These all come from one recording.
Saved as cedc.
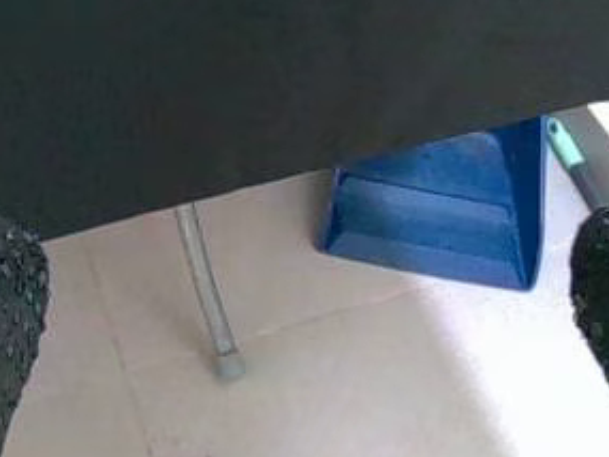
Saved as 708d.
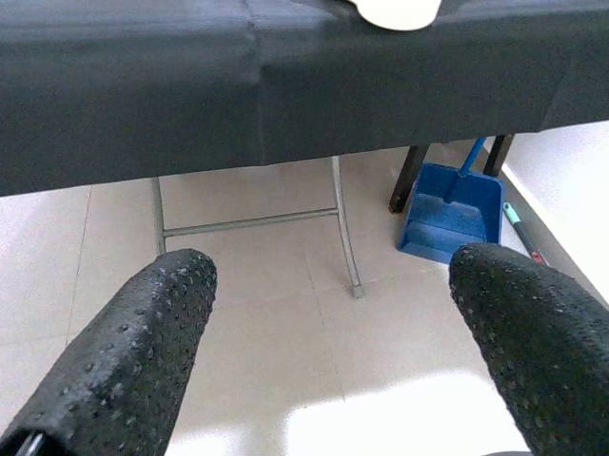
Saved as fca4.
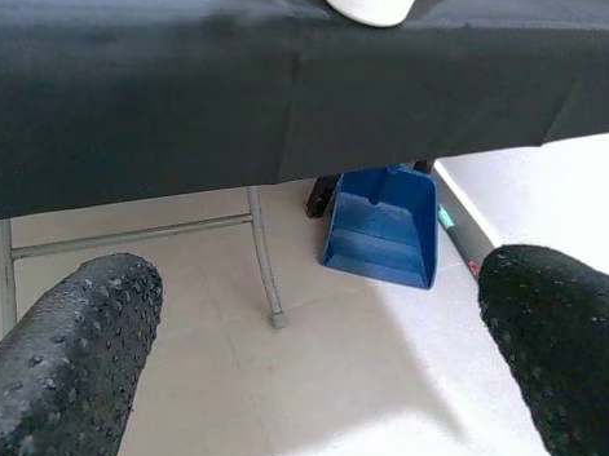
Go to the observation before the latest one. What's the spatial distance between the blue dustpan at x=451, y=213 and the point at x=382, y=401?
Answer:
48.1 centimeters.
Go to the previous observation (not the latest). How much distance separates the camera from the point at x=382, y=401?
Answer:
80.2 centimeters.
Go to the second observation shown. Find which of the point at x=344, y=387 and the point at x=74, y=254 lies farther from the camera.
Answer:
The point at x=74, y=254.
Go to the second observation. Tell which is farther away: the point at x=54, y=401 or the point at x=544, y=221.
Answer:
The point at x=544, y=221.
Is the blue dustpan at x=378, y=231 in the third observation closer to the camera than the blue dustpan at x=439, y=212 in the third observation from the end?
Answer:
No.
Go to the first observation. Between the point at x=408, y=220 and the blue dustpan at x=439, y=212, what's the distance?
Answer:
3.6 centimeters.
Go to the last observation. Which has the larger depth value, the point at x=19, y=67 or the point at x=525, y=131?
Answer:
The point at x=525, y=131.
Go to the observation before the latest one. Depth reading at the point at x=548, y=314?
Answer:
6.9 centimeters.
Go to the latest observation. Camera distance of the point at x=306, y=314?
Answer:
100.4 centimeters.
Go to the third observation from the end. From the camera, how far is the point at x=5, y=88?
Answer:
22.8 centimeters.
